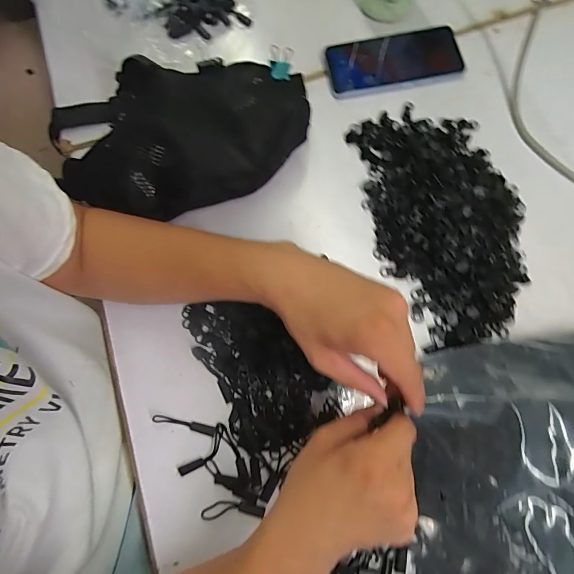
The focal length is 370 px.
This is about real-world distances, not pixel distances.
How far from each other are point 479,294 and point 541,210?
5.22 inches

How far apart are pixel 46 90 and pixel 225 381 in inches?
66.79

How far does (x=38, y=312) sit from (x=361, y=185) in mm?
342

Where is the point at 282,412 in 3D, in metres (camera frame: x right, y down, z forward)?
(-0.005, 0.120, 0.352)

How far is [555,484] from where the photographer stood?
0.847ft

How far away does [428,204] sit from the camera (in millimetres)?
387

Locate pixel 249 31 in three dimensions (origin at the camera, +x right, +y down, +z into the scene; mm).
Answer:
(-49, -335, 483)

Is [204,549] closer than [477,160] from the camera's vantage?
Yes

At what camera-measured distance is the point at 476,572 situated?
0.309 meters

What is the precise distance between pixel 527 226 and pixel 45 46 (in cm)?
63.3

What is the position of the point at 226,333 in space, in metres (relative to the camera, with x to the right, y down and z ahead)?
(-0.061, 0.047, 0.370)

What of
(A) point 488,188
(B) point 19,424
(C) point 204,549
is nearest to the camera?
(B) point 19,424

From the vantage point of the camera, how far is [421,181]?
39.2 centimetres

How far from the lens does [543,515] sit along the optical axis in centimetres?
25.8

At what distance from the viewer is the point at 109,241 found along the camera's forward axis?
31.8 centimetres

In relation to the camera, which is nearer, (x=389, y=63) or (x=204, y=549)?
(x=204, y=549)

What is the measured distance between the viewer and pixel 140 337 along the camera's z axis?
1.238 feet

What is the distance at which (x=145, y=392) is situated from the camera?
0.362 m

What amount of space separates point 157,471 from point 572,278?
1.495 ft

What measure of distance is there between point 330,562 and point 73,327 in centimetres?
30.6

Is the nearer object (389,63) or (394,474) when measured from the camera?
(394,474)

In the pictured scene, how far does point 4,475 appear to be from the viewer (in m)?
0.297

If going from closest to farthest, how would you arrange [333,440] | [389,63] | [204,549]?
[333,440] → [204,549] → [389,63]
